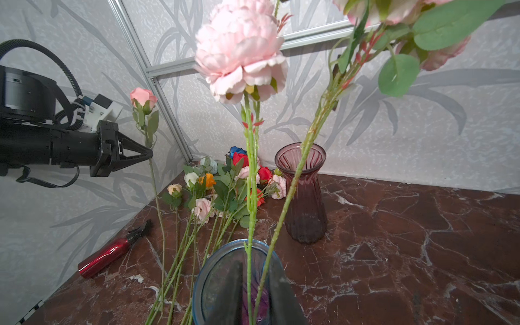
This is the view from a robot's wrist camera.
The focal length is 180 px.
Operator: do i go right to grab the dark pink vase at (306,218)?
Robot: yes
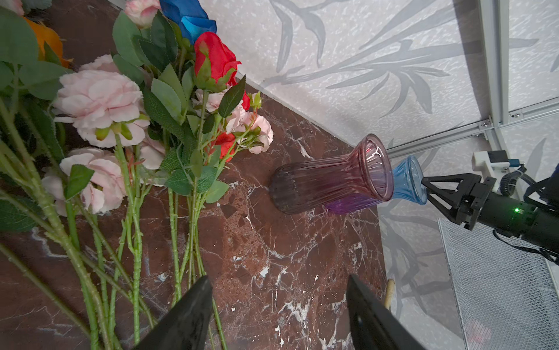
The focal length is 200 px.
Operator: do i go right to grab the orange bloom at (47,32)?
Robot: no
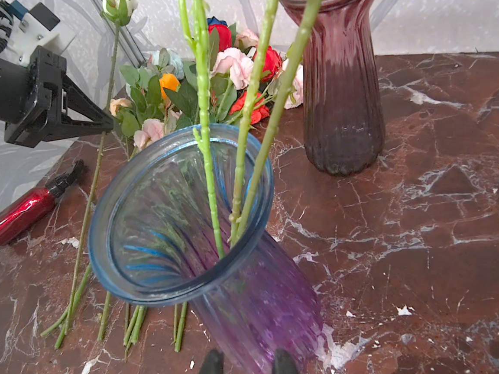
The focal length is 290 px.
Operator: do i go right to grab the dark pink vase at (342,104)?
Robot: yes
